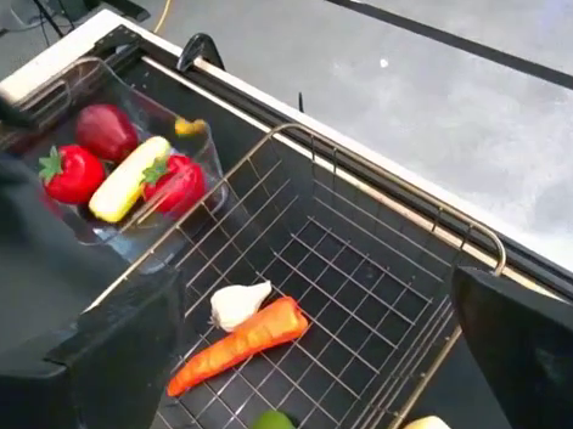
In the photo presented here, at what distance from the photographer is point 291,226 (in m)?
0.452

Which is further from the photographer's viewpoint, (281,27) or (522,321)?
(281,27)

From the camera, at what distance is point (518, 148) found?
1448mm

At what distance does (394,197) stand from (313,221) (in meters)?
0.096

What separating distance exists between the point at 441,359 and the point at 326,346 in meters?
0.141

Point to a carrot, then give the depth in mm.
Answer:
(240, 344), 360 mm

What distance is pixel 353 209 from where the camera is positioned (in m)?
0.450

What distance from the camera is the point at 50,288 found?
46.5 centimetres

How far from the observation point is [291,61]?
186.8 centimetres

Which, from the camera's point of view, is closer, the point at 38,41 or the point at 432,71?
the point at 432,71

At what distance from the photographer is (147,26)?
2.194 metres

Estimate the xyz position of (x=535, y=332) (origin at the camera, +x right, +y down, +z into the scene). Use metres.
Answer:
(0.048, 0.023, 0.075)

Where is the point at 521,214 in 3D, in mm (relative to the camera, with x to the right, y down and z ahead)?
(796, 0, 1326)

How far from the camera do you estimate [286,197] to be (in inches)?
18.62

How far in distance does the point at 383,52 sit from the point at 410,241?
160.8 centimetres

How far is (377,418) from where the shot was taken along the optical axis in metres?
0.340

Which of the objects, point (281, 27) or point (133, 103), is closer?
point (133, 103)

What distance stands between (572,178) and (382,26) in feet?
3.559
